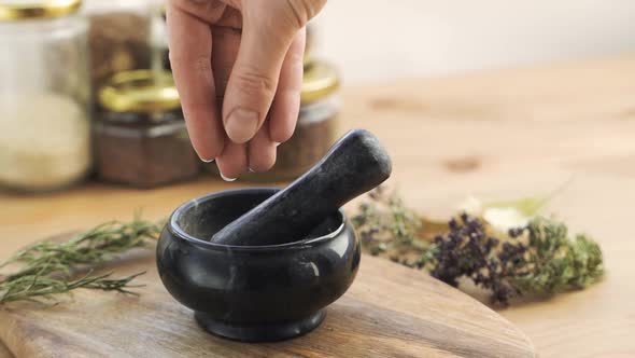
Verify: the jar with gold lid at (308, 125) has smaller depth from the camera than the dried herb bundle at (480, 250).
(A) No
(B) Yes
A
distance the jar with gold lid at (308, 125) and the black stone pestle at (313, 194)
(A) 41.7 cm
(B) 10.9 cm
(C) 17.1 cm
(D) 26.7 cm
D
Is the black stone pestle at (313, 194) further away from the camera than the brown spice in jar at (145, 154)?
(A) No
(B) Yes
A
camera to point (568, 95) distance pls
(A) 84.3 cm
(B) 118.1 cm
B
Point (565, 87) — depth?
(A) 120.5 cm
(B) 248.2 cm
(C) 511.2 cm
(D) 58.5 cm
A
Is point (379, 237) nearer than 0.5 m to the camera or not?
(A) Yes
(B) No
B
